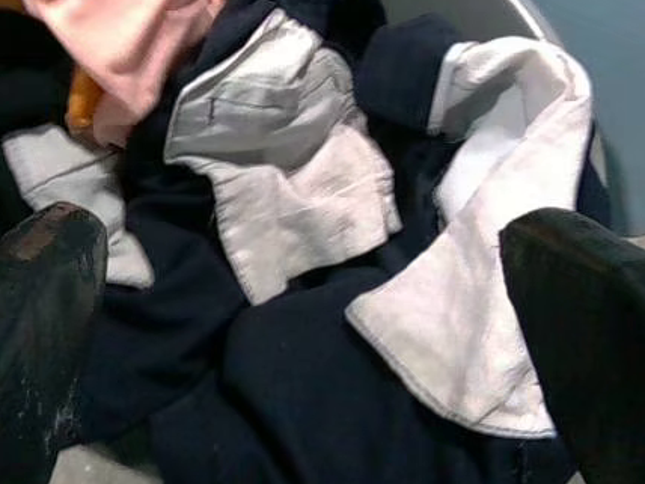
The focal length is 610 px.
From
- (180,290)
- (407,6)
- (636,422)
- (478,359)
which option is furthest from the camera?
(407,6)

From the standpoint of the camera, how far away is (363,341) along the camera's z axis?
25.0 cm

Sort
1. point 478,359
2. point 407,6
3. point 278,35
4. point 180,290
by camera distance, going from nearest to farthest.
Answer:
point 478,359 → point 180,290 → point 278,35 → point 407,6

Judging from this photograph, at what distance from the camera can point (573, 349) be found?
0.088 meters

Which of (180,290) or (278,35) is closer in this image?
(180,290)

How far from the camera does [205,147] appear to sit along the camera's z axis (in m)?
0.272

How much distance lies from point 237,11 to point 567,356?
0.244 meters

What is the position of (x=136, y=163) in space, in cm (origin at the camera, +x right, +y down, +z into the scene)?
(-8.5, -3.6, 26.8)

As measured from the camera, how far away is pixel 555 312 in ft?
0.304

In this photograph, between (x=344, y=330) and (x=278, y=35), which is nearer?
(x=344, y=330)

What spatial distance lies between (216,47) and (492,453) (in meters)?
0.197

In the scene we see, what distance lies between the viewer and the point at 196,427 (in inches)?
8.15

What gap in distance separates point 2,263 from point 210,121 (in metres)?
0.204

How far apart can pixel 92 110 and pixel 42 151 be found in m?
0.028

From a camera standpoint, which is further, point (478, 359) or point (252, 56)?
point (252, 56)

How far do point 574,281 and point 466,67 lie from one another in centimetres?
21.6

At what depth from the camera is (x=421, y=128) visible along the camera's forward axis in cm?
31.0

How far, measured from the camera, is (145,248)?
9.92 inches

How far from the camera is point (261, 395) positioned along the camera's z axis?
221 mm

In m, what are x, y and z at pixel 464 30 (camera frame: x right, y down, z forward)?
(0.077, -0.115, 0.329)

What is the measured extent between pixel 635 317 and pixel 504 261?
1.46 inches

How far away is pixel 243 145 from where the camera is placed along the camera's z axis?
0.283 metres

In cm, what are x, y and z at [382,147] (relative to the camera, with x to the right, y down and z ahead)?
(3.2, -5.2, 32.9)
